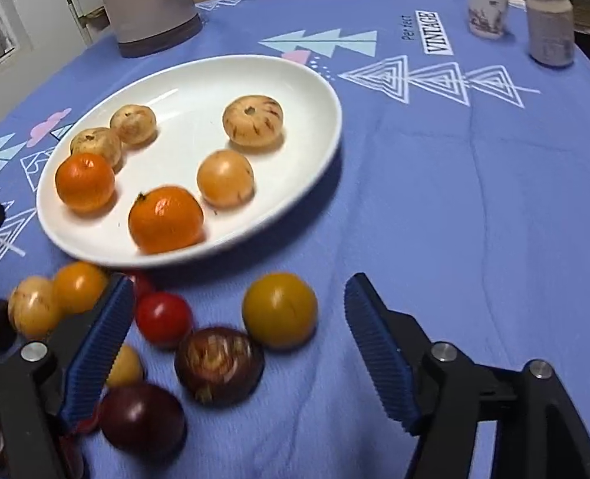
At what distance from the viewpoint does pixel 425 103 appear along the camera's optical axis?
30.2 centimetres

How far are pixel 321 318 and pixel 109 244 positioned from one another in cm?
15.3

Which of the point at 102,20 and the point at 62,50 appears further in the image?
the point at 102,20

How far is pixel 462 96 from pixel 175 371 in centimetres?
32.7

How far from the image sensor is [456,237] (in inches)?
8.29

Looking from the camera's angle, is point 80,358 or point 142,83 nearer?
point 80,358

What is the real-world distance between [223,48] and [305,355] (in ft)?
1.429

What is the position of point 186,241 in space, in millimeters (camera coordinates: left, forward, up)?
(61, 199, -2)

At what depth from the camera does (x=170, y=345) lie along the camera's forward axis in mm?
176

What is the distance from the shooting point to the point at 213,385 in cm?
15.4

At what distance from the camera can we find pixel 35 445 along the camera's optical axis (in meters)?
0.045

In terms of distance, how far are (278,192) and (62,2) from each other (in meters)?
1.613

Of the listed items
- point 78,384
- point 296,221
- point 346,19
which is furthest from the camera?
point 346,19

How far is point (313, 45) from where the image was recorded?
1.356 ft

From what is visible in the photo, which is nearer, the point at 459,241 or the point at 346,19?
the point at 459,241

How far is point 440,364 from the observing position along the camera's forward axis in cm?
7.8

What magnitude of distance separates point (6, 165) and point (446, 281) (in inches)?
19.04

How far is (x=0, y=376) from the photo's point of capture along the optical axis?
0.186 feet

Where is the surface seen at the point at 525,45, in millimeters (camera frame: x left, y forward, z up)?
(-325, 363, 238)

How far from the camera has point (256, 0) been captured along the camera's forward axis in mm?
575

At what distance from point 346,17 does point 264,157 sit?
1.138ft

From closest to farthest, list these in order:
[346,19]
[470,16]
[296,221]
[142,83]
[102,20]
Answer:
1. [296,221]
2. [142,83]
3. [470,16]
4. [346,19]
5. [102,20]

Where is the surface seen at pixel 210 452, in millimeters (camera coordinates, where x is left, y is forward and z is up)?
(36, 150, -104)
